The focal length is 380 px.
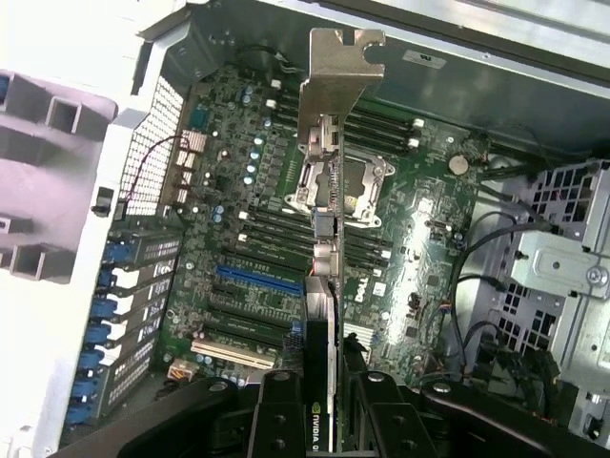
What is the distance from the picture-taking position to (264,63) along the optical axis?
0.362m

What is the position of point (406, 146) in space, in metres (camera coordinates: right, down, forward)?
(0.104, -0.088, 0.381)

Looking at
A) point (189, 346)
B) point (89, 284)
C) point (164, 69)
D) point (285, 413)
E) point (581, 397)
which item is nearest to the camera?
point (285, 413)

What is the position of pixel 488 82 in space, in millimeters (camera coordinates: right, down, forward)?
(135, -111, 273)

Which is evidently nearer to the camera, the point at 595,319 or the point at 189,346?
the point at 595,319

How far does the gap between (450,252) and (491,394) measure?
139 millimetres

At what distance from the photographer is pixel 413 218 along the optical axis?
0.391 metres

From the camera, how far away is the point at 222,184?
38.5 centimetres

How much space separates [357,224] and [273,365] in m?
0.169

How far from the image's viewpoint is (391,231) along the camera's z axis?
391mm

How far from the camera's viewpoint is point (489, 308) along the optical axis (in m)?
0.408

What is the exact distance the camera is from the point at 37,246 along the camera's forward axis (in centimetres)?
38.5

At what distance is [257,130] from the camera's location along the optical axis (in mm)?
385

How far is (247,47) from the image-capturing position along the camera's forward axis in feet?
1.082

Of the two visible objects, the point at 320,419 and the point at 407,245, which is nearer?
the point at 320,419

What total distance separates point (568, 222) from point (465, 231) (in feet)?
0.295

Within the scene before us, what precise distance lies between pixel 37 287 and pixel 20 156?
14.2 centimetres

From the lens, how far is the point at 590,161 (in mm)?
334

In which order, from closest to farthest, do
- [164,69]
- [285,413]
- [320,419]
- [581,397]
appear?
[285,413], [320,419], [164,69], [581,397]

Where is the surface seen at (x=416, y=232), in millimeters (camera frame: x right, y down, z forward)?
(117, -1, 391)

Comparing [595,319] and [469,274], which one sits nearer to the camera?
[595,319]

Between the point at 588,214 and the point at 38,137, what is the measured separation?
1.760 ft

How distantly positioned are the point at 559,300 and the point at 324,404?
0.288 m
